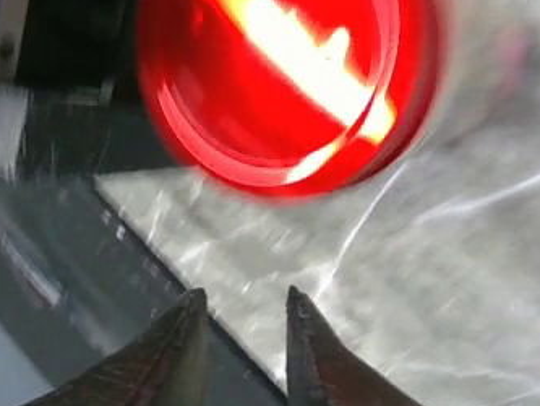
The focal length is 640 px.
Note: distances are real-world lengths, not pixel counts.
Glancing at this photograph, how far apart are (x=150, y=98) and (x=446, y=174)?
0.435 ft

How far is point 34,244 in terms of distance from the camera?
350mm

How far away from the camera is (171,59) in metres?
0.14

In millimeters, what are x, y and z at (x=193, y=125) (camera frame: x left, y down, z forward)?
(16, -16, 136)

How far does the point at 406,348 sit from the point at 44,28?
0.18m

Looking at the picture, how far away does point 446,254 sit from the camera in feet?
0.79

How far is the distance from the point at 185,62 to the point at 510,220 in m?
0.14

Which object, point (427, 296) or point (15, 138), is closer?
point (15, 138)

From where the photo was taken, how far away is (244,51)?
0.422 feet

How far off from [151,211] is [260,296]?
6.8cm

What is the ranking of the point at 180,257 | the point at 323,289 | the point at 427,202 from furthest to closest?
the point at 180,257 → the point at 323,289 → the point at 427,202

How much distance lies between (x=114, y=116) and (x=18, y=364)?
0.914 ft

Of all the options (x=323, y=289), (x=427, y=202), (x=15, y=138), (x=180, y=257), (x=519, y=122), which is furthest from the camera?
(x=180, y=257)

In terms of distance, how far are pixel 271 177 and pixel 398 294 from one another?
141 millimetres

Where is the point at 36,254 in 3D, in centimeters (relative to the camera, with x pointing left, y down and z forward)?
(12.9, 2.8, 35.0)

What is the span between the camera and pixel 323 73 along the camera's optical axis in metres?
0.12

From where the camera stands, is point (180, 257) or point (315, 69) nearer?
point (315, 69)

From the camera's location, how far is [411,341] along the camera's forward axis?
0.26m

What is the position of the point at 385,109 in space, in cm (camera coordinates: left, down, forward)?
(-2.1, -1.7, 11.8)

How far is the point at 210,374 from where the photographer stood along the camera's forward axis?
310 mm

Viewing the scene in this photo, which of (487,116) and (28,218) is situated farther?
(28,218)

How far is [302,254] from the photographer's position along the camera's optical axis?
27.2cm

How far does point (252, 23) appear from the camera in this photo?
0.13 m
